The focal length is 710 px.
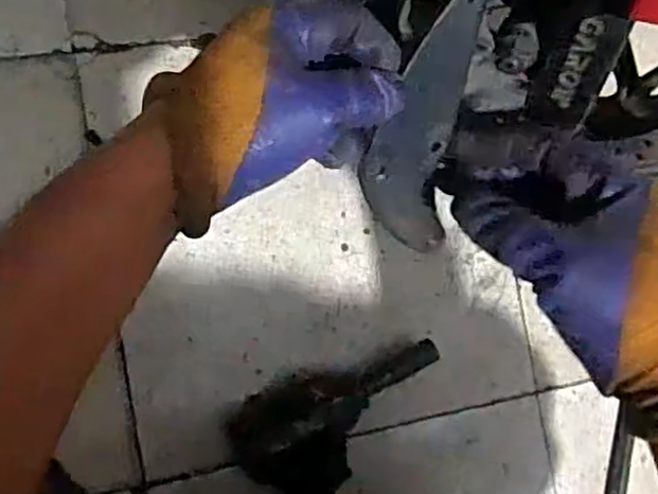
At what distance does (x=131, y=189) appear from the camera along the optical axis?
28.5cm

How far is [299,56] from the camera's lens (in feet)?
1.036

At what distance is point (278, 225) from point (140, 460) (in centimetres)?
25.1

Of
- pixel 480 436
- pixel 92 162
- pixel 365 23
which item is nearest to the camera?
pixel 92 162

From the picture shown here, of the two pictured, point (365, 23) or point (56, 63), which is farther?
point (56, 63)

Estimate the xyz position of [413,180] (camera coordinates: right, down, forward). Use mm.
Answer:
(46, -37, 396)

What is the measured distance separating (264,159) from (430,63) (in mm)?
110

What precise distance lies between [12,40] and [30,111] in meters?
0.074

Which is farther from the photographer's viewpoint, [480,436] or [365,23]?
[480,436]

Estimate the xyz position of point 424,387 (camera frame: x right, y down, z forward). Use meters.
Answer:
(0.092, 0.137, 0.712)

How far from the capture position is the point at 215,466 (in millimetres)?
661

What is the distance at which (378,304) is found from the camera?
0.710m

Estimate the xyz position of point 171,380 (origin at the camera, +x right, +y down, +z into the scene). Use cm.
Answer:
(-14.8, 12.3, 65.6)

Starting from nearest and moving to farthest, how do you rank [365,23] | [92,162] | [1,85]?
[92,162], [365,23], [1,85]

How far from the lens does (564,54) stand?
35.8cm

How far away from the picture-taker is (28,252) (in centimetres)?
27.0

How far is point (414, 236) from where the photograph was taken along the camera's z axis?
42.2 centimetres

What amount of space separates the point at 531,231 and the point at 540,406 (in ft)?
1.519

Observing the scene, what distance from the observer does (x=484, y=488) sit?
735 millimetres

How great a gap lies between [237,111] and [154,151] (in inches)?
1.50

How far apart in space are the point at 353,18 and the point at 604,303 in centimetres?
17.3

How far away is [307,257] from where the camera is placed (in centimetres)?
69.5
